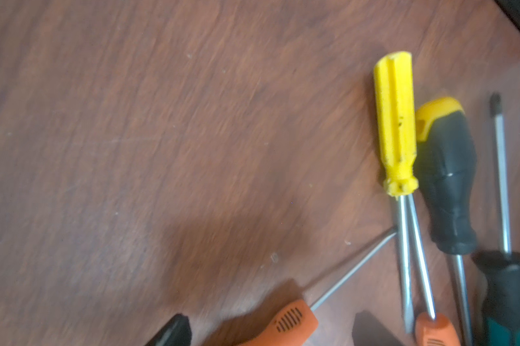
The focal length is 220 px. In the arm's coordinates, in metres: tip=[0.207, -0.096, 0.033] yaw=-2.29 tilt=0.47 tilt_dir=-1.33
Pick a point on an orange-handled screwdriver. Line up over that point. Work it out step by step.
Orange-handled screwdriver: at (271, 342)
Where the gripper would land: (261, 289)
Offset right in the picture ~ 0.002 m
Offset up in the picture ~ -0.020 m
Picture right, in the arm's axes = (cos(yaw), sin(yaw)) = (cos(-2.29), sin(-2.29)) = (-0.659, -0.752)
Picture up, in the arm's axes = (-sin(yaw), cos(yaw)) = (0.752, -0.659)
Move = offset right * picture right + offset up * picture up = 0.002 * (-0.659, -0.752) + (-0.020) * (0.752, -0.659) = (-0.016, 0.012) m
New position = tip + move = (0.207, -0.096) + (-0.016, 0.012) = (0.191, -0.084) m
Length of the move = sqrt((-0.016)**2 + 0.012**2) = 0.02000 m
Lined up before moving (within 0.02 m)? 0.02000 >= 0.02, so no
